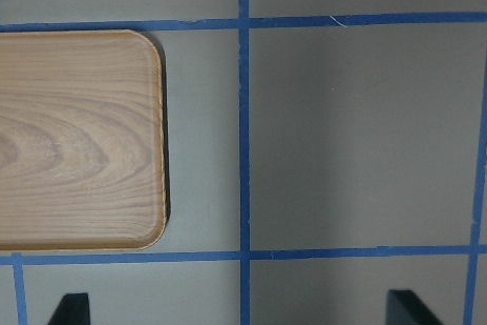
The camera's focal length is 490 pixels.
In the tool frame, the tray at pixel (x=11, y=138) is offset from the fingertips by 20.1 centimeters to the left, 1.3 centimeters up and 33.5 centimeters forward.
